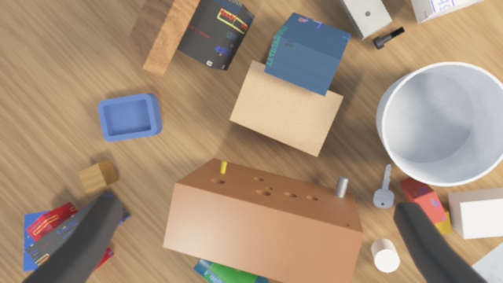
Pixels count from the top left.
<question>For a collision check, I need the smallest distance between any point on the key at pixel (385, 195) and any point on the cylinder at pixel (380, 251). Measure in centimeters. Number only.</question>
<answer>4.2</answer>
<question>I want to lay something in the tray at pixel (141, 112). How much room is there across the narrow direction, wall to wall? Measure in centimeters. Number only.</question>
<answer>4.2</answer>
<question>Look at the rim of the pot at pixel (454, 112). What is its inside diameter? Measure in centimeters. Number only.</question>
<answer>12.1</answer>
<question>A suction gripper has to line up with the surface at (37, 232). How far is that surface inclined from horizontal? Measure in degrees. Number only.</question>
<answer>0</answer>
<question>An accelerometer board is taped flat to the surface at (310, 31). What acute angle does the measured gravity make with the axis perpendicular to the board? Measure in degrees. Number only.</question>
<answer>60</answer>
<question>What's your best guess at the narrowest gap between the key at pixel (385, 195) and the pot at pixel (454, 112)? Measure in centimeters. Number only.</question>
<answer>1.3</answer>
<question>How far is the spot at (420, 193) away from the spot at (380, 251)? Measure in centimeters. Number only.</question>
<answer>9.8</answer>
